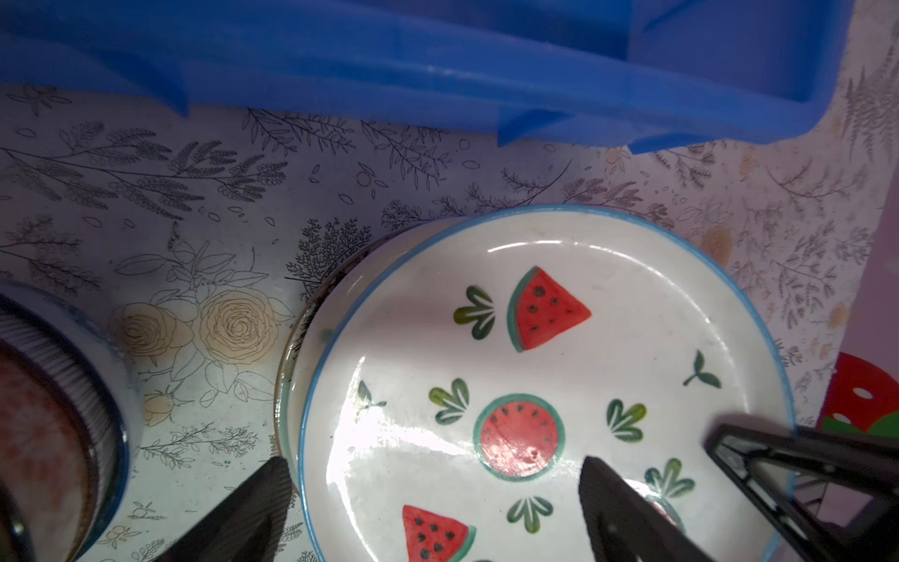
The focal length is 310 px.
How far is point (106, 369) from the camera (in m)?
0.109
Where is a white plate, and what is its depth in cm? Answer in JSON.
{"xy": [607, 389], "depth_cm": 14.3}
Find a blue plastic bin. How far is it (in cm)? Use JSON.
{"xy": [651, 75], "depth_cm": 10.0}
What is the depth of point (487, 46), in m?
0.083
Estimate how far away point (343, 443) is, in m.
0.138
